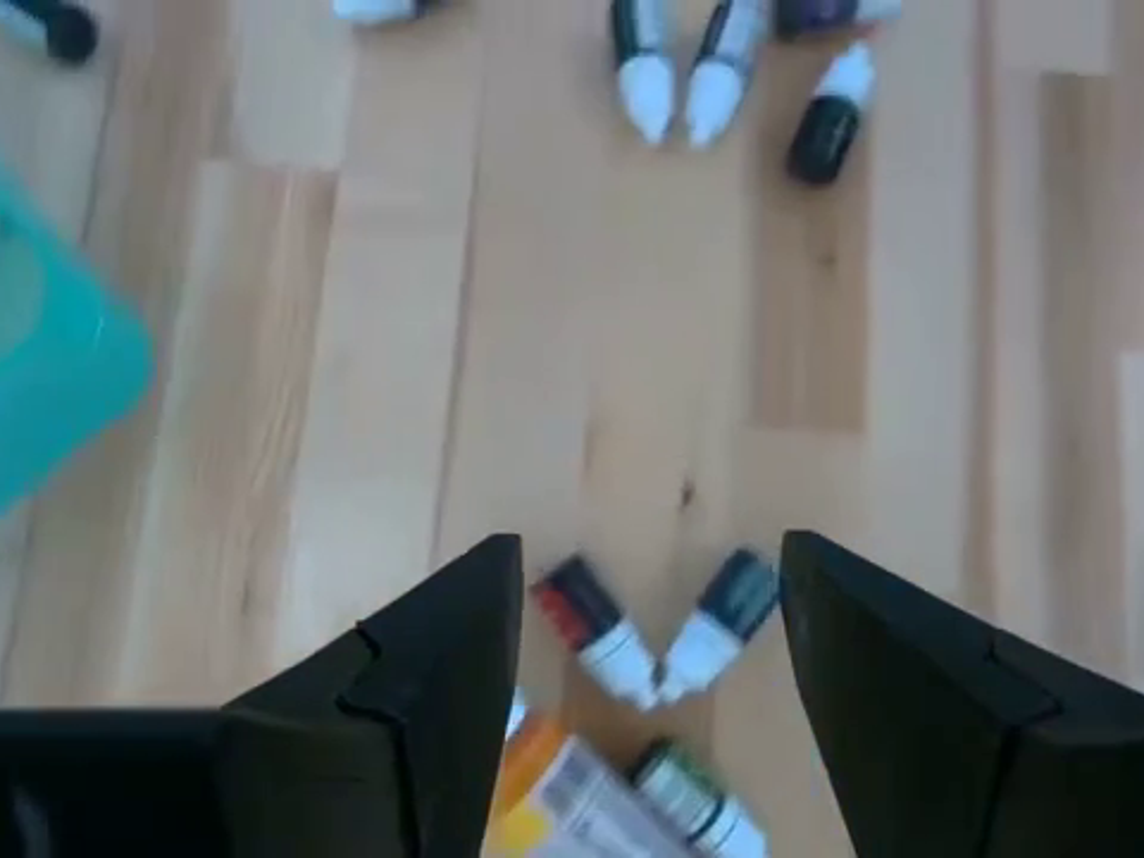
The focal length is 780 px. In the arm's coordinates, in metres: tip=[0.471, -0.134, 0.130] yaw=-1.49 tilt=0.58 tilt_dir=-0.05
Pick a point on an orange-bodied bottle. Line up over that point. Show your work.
Orange-bodied bottle: at (568, 811)
Where the gripper would land: (591, 591)
Gap right in the picture ≈ -0.007 m
Gap up in the picture ≈ -0.056 m
Picture right, in the arm's axes = (cos(yaw), sin(yaw)) = (cos(-1.49), sin(-1.49)) = (0.081, -0.997)
Picture up, in the arm's axes = (-sin(yaw), cos(yaw)) = (0.997, 0.081)
Move = gap right * picture right + gap up * picture up = -0.007 * (0.081, -0.997) + (-0.056) * (0.997, 0.081) = (-0.056, 0.002) m
Target = tip + move = (0.471, -0.134) + (-0.056, 0.002) = (0.415, -0.132) m
Distance to move = sqrt((-0.056)^2 + 0.002^2) = 0.056 m
Lined up before the move (within 0.02 m)? 0.056 >= 0.02, so no
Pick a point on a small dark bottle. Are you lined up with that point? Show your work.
Small dark bottle: at (832, 115)
Where the gripper would land: (591, 591)
Gap right in the picture ≈ 0.077 m
Gap up in the picture ≈ 0.150 m
Picture right, in the arm's axes = (cos(yaw), sin(yaw)) = (cos(-1.49), sin(-1.49)) = (0.081, -0.997)
Picture up, in the arm's axes = (-sin(yaw), cos(yaw)) = (0.997, 0.081)
Move = gap right * picture right + gap up * picture up = 0.077 * (0.081, -0.997) + 0.150 * (0.997, 0.081) = (0.156, -0.065) m
Target = tip + move = (0.471, -0.134) + (0.156, -0.065) = (0.627, -0.199) m
Distance to move = sqrt(0.156^2 + (-0.065)^2) = 0.169 m
Lined up (within 0.02 m)? 0.169 >= 0.02, so no
